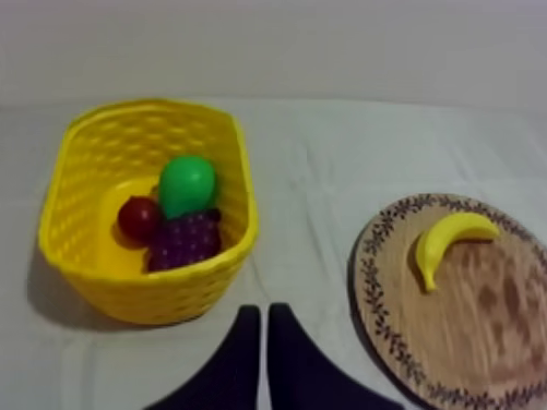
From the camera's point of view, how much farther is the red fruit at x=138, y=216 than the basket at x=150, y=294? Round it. 10 cm
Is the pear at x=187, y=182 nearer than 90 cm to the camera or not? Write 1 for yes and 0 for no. 1
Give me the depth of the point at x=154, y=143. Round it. 47 cm
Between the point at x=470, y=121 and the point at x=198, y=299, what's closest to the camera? The point at x=198, y=299
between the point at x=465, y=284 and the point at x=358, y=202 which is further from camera The point at x=358, y=202
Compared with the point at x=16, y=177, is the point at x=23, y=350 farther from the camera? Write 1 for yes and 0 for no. 0
